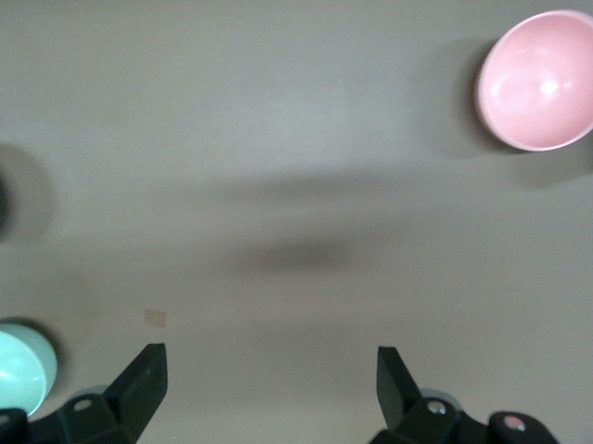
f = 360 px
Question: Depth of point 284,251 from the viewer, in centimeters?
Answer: Around 46.7 cm

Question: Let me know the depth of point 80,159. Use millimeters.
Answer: Around 452 mm

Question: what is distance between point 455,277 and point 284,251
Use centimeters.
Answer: Around 22.5 cm

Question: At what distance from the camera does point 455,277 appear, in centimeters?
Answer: Around 46.7 cm

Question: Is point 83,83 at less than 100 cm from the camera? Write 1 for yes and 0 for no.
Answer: 1

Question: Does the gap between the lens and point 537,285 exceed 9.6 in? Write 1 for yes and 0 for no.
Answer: 1

